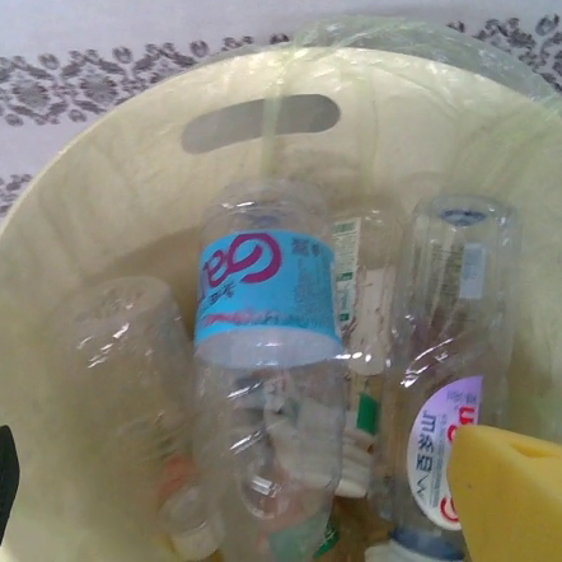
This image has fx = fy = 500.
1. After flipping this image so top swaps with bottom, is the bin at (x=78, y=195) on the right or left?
Left.
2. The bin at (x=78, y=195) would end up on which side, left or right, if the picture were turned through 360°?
Left.
